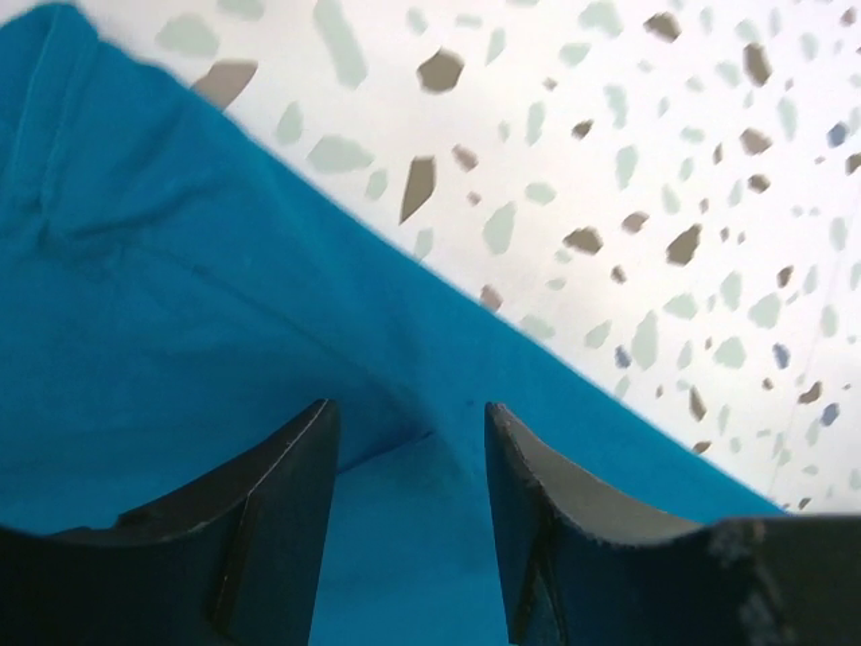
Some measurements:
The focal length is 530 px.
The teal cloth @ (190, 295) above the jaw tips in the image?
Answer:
Yes.
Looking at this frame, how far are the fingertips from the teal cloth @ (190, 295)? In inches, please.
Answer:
It's 3.0 in.
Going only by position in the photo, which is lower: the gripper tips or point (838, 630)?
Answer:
In the photo, point (838, 630) appears lower than the gripper tips.
